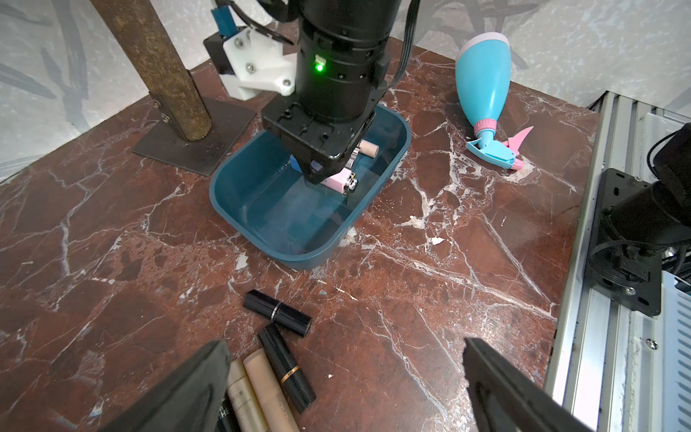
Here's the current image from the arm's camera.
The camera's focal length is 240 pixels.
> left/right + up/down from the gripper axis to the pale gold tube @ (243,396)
91 mm left / 149 mm down
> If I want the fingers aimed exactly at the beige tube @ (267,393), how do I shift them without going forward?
70 mm left / 149 mm down
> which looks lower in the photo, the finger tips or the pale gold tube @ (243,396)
The pale gold tube @ (243,396)
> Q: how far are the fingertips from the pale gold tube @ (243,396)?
186 mm
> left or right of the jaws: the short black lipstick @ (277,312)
Left
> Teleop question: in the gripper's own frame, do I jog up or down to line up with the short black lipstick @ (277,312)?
Down
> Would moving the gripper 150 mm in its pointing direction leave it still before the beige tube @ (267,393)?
No
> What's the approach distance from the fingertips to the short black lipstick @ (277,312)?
121 mm
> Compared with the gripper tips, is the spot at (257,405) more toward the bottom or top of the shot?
Bottom
